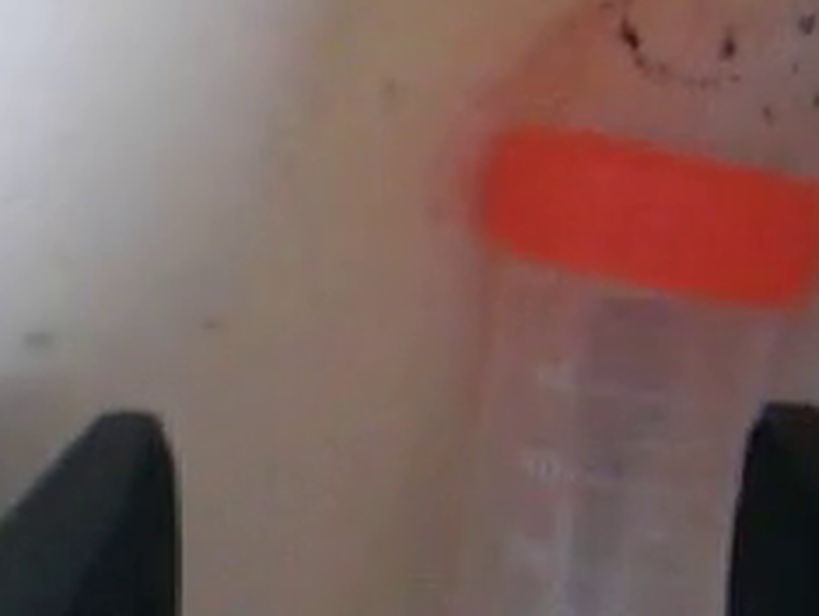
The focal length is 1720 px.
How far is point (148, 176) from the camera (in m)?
0.142
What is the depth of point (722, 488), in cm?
17.1
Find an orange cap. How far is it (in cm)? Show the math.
Position in the image: (645, 215)
Endpoints: (635, 290), (666, 150)
Apparent span = sqrt((666 - 635)**2 + (290 - 150)**2) = 143 px
Real span ~ 1.4 cm
Distance from the camera = focal length * real span / apparent span = 1720 * 1.4 / 143 = 16.8 cm
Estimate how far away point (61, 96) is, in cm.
13.1
